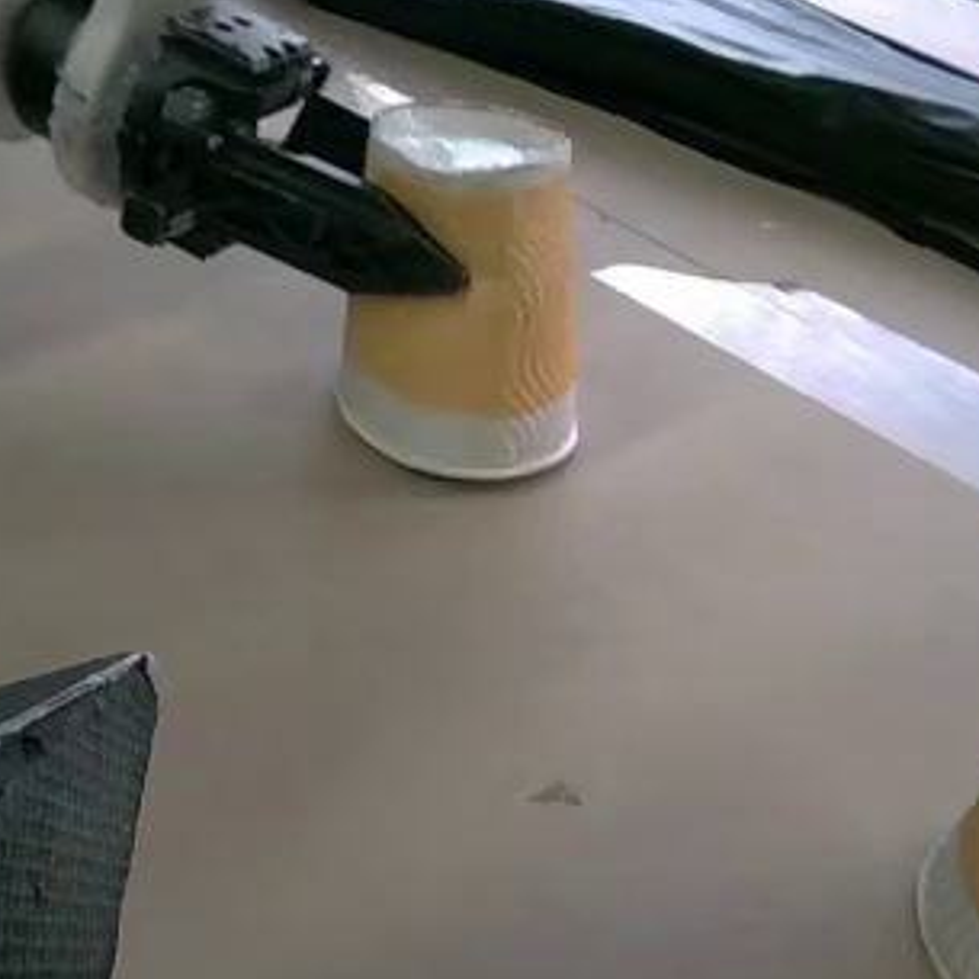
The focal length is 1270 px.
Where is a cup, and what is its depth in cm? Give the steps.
Location: (460, 386)
Edge pixels: (457, 107), (457, 476)
Size in pixels = 476 - 107 = 369 px
Real size ~ 10.4 cm
Depth = focal length * real size / size in pixels = 1270 * 10.4 / 369 = 35.8 cm
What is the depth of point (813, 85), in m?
0.495
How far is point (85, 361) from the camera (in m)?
0.399
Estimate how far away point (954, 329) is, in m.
0.441
